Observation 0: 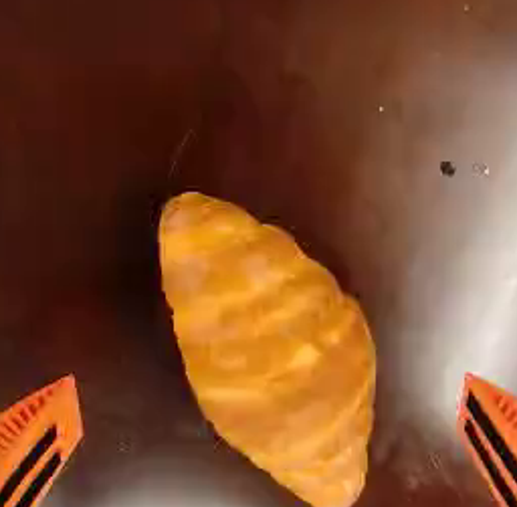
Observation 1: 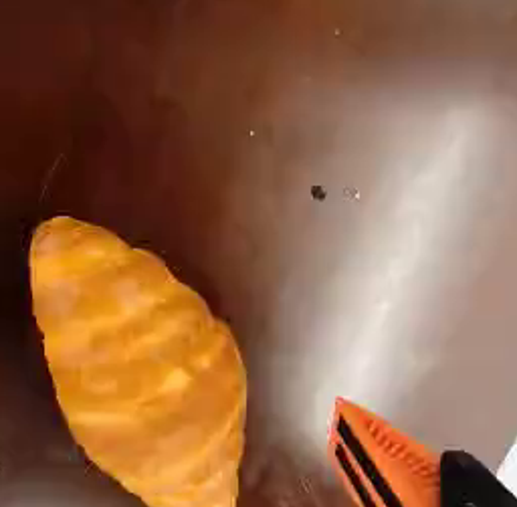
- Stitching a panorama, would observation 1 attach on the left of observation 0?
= no
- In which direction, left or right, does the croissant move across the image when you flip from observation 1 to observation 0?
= right
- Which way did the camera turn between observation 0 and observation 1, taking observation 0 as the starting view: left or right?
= right
